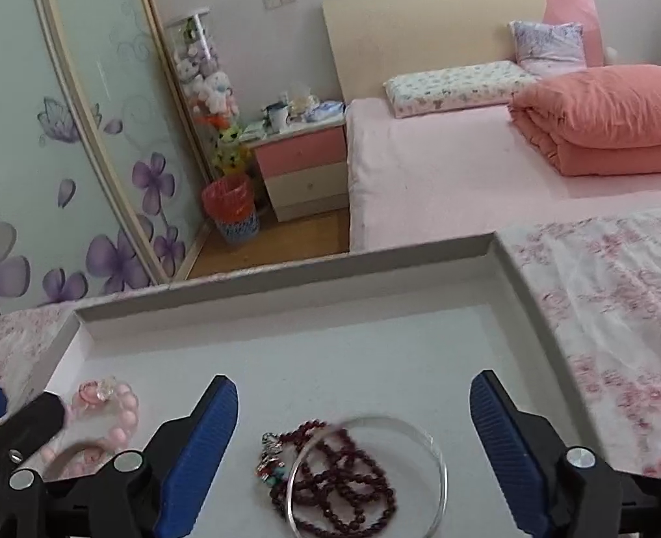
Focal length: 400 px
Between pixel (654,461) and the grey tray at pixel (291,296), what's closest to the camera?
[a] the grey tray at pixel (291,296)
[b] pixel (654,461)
b
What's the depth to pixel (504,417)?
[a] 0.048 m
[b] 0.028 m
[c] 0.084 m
c
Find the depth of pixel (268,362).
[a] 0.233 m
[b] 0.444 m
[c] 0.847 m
a
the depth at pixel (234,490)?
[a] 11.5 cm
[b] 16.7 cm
b
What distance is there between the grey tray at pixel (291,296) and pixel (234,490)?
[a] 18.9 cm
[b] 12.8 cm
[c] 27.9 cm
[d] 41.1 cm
b
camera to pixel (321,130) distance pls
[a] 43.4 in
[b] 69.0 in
b
